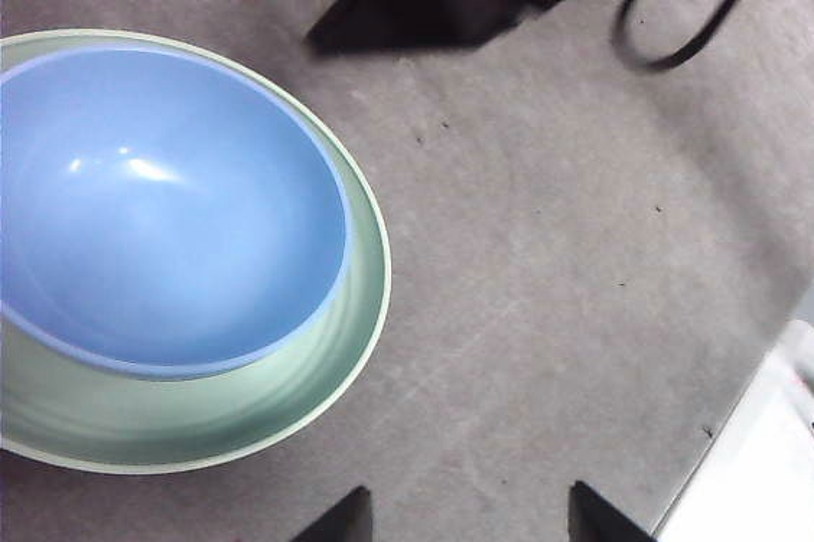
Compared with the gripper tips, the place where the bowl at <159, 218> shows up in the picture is higher.
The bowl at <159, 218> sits 23.4 cm from the gripper's fingertips.
